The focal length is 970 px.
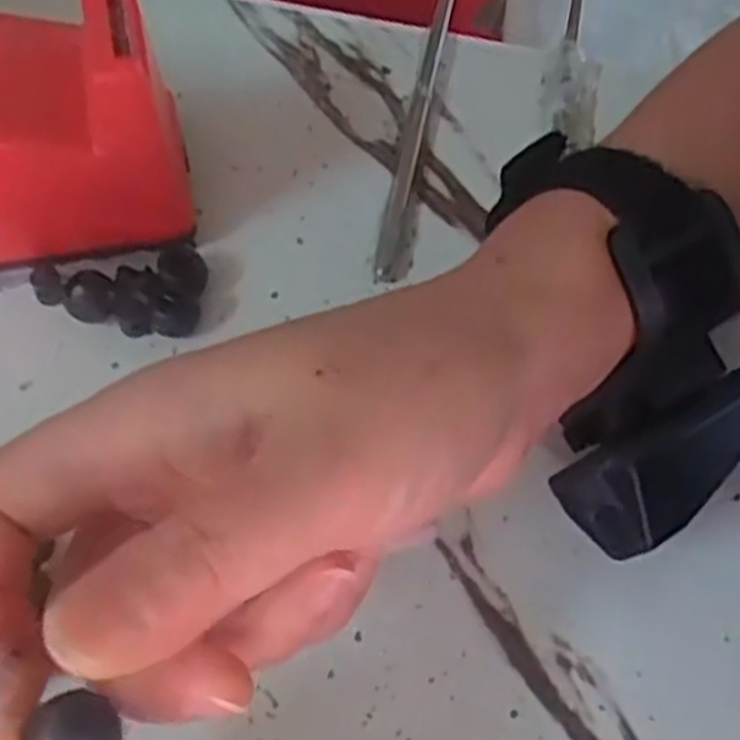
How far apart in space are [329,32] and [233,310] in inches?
4.83

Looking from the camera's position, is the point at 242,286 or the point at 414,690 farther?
the point at 242,286

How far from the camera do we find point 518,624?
261mm

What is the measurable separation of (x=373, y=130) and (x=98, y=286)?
0.111 meters

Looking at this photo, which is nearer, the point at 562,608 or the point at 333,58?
the point at 562,608

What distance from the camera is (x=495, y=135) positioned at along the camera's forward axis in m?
0.340

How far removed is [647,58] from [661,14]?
0.103 ft

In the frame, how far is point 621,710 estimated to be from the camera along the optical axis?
0.824 ft

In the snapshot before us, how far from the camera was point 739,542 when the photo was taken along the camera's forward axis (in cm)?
27.3

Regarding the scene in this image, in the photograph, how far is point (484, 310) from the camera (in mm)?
197

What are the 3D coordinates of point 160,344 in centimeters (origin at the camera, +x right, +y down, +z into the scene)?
(-6.3, -0.8, 29.7)

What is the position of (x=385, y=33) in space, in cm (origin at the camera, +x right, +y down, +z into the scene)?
(0.6, -12.3, 36.3)

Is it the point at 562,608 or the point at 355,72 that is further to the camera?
the point at 355,72

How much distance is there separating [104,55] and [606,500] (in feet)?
0.573

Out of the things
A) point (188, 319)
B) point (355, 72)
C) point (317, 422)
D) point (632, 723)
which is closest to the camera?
point (317, 422)

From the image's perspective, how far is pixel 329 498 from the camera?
169mm

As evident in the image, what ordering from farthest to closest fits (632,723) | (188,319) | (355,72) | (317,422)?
(355,72) → (188,319) → (632,723) → (317,422)

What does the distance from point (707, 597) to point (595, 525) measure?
0.149ft

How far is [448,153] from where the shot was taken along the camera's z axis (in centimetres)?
34.2

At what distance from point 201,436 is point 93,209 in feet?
0.445

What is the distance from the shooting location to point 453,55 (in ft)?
1.169

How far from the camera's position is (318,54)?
356 mm

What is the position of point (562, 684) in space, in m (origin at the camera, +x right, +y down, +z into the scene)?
(0.051, 0.083, 0.254)
